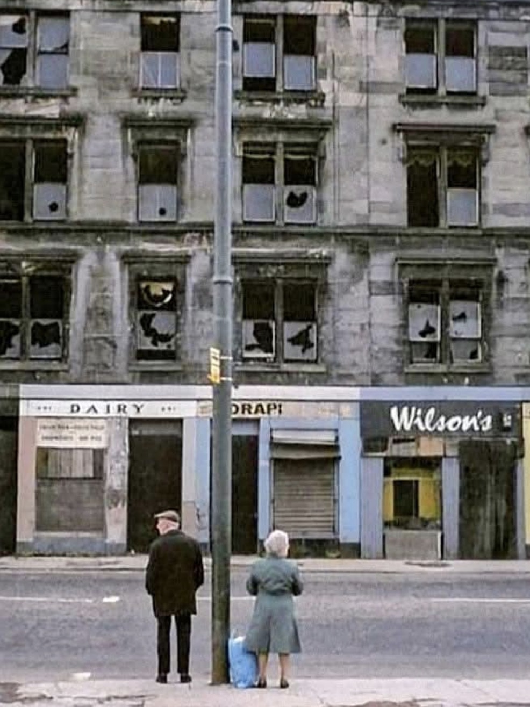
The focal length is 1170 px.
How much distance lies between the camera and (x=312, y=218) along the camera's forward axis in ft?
94.1

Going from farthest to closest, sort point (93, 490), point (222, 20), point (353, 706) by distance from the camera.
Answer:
point (93, 490) → point (222, 20) → point (353, 706)

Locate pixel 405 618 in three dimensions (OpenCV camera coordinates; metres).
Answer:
(1.96, 3.70, 16.27)

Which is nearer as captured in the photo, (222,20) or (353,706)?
(353,706)

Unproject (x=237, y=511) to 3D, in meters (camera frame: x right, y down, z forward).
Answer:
(-0.66, 3.79, 27.94)

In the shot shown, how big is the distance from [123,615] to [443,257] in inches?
588

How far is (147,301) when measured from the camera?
28266mm

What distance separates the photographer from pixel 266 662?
11148mm

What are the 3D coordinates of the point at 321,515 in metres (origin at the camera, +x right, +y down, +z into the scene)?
(1.36, 3.89, 28.00)

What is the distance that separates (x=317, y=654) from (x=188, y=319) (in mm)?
15579

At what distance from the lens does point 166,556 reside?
11.3m

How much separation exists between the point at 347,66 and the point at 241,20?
2907 mm

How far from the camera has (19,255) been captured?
1105 inches

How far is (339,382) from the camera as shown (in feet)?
92.1

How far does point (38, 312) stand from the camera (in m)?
28.1

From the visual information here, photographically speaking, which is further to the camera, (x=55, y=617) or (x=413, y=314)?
(x=413, y=314)

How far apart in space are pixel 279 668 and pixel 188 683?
1.15 metres

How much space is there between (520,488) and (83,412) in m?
10.6

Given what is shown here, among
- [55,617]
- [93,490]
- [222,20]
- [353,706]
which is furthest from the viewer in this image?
[93,490]

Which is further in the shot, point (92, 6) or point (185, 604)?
point (92, 6)

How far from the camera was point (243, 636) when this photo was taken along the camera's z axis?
465 inches

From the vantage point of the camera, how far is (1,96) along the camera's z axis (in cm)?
2850

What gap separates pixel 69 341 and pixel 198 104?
6646 mm
